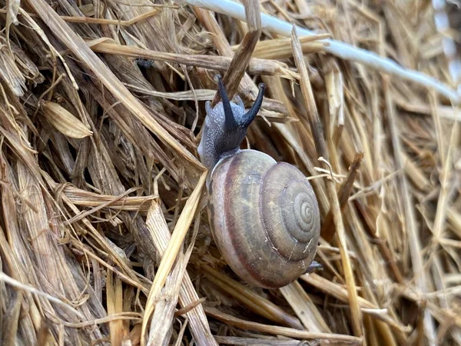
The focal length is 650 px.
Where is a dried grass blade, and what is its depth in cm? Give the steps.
Pixel: (328, 183)
Opposite edges: (293, 26), (360, 335)
Apparent size = √((360 − 293)² + (335 − 26)²) = 316 px
Physical size ≈ 5.4 cm
Depth = focal length × physical size / apparent size = 650 × 5.4 / 316 = 11.1 cm
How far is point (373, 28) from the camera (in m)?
0.15
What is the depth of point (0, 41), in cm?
9.7
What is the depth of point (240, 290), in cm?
10.7
